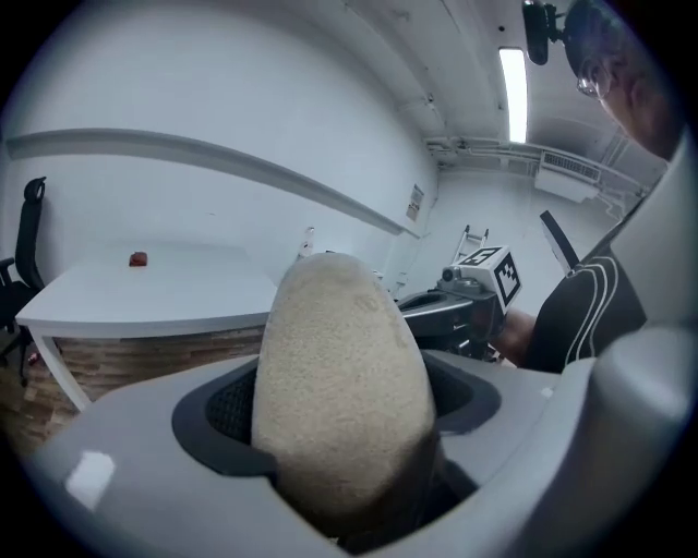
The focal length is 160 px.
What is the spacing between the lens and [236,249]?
3.862ft

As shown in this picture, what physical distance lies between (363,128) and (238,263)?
5.889 ft

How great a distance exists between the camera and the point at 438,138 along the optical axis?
1.847 metres

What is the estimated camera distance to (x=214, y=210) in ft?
3.364

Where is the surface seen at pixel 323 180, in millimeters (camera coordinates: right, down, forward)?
(-238, -917, 1384)

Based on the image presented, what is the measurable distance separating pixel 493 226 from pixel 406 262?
5.399ft

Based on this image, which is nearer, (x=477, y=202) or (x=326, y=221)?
(x=326, y=221)

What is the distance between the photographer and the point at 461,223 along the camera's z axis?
8.122 ft

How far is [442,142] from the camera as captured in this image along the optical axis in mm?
1898

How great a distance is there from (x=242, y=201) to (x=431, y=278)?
298.7 centimetres

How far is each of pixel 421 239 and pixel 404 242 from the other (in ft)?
1.749

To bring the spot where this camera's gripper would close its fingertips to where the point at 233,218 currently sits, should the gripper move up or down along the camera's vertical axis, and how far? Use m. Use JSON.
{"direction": "up", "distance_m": 0.551}

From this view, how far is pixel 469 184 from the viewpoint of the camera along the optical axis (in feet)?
7.625

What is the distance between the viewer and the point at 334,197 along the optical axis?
1649mm

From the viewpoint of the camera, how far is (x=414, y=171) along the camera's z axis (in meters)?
2.158

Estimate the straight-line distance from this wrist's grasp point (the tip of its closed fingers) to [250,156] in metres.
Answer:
1.480

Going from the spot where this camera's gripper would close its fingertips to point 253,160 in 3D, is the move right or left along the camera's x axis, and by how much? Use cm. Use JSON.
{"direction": "left", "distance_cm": 75.4}

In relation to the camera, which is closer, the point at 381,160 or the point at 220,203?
the point at 220,203

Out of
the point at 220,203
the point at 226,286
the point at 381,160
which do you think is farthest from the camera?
the point at 381,160

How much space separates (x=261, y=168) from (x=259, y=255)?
2.491ft

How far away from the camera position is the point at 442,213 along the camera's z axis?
2.711 meters

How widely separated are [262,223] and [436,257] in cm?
278.0

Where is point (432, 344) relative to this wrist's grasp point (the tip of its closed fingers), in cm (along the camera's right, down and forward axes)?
(8.1, 1.7, 4.9)

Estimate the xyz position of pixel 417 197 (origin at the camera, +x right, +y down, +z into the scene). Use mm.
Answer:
(1115, -1333, 2424)

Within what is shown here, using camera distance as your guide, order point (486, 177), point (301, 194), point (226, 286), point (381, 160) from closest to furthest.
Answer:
point (226, 286) < point (301, 194) < point (381, 160) < point (486, 177)

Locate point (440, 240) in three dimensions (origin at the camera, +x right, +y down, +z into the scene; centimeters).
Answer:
(166.3, -70.9, 274.4)
